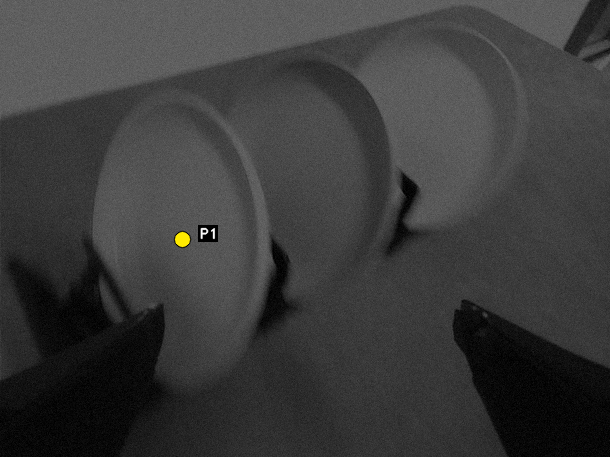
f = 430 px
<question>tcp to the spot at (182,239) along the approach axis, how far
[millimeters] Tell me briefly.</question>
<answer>About 218 millimetres.</answer>
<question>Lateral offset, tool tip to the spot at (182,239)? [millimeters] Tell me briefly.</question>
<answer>I'd say 107 millimetres left.</answer>
